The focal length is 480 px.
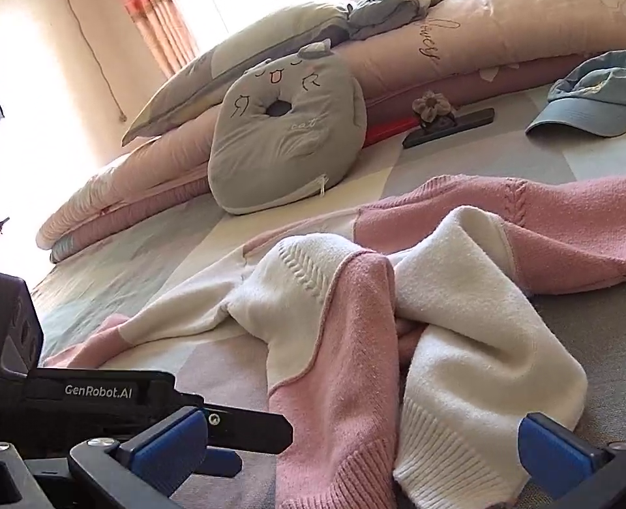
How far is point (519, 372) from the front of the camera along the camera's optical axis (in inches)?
8.67

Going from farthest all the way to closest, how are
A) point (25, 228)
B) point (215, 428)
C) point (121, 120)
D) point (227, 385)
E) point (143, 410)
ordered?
point (121, 120)
point (25, 228)
point (227, 385)
point (215, 428)
point (143, 410)

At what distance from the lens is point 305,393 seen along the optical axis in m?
0.337

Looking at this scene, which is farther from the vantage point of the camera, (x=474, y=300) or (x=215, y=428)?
(x=474, y=300)

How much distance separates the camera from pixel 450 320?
0.270 m

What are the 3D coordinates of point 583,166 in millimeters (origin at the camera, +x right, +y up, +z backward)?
(295, 105, -473)

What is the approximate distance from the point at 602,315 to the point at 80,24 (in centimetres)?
322.2

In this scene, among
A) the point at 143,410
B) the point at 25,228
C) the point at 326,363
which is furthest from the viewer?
the point at 25,228

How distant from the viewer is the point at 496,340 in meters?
0.241

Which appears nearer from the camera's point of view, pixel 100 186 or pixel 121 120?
pixel 100 186

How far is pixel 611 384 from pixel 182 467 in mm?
233

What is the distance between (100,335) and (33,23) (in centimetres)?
257.8

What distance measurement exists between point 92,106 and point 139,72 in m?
0.428

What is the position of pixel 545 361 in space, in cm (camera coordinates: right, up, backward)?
(11.4, -5.1, -21.6)

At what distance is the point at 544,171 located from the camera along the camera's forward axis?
0.500 metres

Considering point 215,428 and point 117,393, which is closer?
point 117,393

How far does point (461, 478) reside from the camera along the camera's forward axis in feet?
0.663

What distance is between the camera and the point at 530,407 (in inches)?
8.21

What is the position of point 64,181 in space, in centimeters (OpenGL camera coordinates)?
(-132.0, 40.7, -232.3)

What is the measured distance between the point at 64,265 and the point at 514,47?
1349 millimetres

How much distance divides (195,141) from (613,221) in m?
0.966

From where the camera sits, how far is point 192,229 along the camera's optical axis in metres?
0.949

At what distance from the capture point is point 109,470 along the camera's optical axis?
7.6cm
